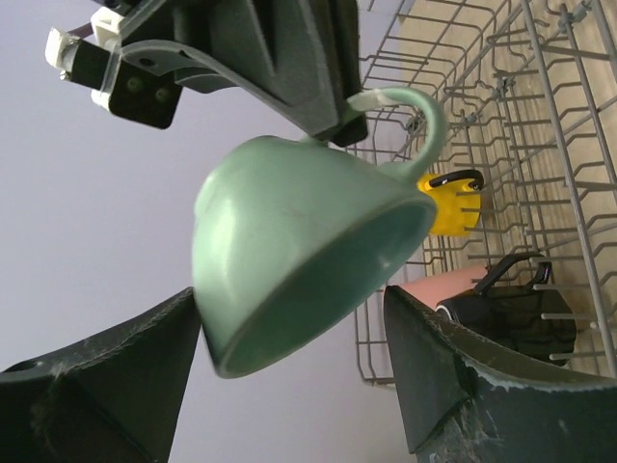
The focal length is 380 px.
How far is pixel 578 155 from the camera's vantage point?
1.327 feet

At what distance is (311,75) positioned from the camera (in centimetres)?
12.7

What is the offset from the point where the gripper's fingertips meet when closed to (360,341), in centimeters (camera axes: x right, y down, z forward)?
(9.0, 16.3, 50.8)

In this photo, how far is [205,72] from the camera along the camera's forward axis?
186 millimetres

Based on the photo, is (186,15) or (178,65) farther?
(178,65)

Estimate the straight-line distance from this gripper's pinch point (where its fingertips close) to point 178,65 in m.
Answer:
0.122

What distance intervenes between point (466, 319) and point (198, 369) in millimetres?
431

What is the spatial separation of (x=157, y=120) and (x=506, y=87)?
1.439 ft

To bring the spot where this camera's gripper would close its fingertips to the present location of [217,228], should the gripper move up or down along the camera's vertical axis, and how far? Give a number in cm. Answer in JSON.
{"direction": "up", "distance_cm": 2.7}

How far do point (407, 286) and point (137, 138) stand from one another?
1.740ft

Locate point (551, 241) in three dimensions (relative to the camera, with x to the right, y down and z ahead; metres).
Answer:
(0.279, 0.008, 0.435)

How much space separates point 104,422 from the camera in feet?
0.256

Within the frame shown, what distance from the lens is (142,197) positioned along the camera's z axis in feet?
2.115

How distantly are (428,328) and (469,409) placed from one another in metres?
0.029

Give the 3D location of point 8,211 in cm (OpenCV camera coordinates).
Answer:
(-48.9, -3.7, 59.3)

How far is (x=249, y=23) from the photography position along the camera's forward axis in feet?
0.468

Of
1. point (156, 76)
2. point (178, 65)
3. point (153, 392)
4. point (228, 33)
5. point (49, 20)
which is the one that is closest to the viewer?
point (153, 392)

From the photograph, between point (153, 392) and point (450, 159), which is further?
point (450, 159)

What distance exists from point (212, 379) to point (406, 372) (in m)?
0.551

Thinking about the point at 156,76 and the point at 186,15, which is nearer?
the point at 186,15

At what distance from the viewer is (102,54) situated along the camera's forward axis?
203mm

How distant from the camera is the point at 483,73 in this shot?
1.805 feet

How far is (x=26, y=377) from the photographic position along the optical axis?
6.5 centimetres

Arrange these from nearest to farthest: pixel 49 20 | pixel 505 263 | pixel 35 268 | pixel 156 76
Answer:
pixel 156 76 → pixel 505 263 → pixel 35 268 → pixel 49 20

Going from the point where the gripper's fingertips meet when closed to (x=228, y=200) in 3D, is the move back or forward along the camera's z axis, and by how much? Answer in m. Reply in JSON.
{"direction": "back", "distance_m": 0.033}

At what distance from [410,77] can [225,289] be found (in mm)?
821

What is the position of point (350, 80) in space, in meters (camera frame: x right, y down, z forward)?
(0.013, -0.054, 0.131)
